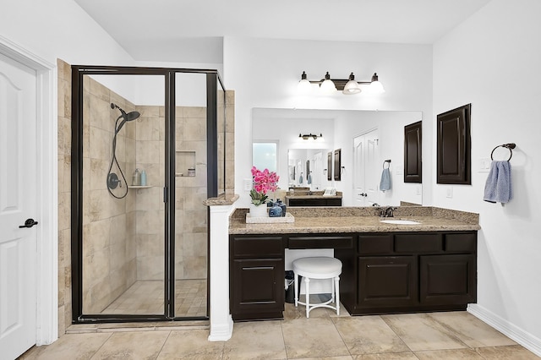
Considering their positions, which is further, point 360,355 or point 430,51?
point 430,51

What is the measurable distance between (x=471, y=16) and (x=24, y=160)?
3.82 metres

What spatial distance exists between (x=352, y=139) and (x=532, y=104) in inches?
58.2

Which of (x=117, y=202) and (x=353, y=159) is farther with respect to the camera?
(x=353, y=159)

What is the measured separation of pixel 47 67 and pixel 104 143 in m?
0.66

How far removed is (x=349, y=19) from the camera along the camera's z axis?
2867mm

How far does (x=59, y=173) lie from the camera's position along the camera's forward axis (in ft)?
7.89

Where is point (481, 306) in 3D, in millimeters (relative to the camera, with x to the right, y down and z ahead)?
(1861, 1115, 2773)

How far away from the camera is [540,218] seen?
221 cm

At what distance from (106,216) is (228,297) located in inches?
50.0

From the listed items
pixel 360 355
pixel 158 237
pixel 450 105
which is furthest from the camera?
pixel 450 105

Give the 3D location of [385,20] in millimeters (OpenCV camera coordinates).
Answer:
(1064, -1469, 2896)

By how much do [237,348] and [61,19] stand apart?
282 centimetres

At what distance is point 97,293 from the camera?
8.85ft

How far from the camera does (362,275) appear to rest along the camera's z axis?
2.73 metres

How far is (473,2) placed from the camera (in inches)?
104

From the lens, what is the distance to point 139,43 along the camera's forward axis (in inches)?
132

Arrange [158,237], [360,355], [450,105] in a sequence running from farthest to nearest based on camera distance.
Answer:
[450,105] → [158,237] → [360,355]

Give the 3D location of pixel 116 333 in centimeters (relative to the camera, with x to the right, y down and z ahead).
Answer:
(-123, 123, 251)

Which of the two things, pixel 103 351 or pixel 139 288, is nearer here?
pixel 103 351

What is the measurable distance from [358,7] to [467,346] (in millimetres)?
2814

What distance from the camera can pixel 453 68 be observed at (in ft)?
10.2

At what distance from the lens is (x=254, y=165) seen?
3242mm
